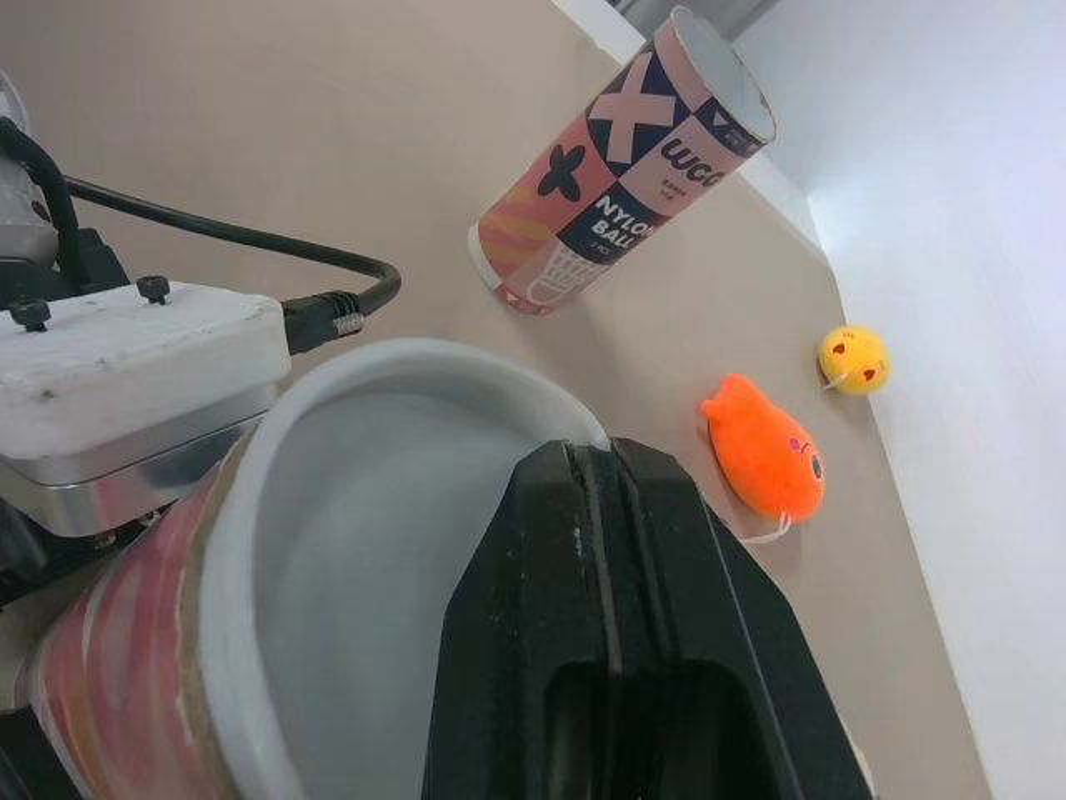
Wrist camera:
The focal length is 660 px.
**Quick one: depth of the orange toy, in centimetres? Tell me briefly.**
The depth at the orange toy is 39.9 cm.

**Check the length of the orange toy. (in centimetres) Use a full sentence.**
From one end to the other, the orange toy is roughly 9.9 cm.

